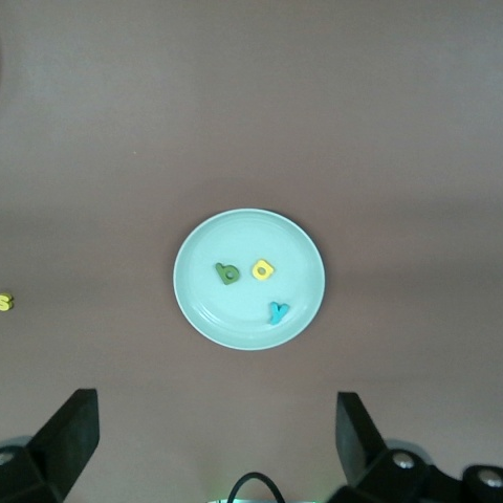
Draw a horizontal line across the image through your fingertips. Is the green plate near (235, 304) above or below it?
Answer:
above
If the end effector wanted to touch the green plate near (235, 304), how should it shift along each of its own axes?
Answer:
3 mm to the left, 58 mm down and 397 mm forward
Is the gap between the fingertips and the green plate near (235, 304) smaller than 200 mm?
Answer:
no
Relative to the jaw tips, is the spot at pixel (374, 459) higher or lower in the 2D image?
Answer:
lower
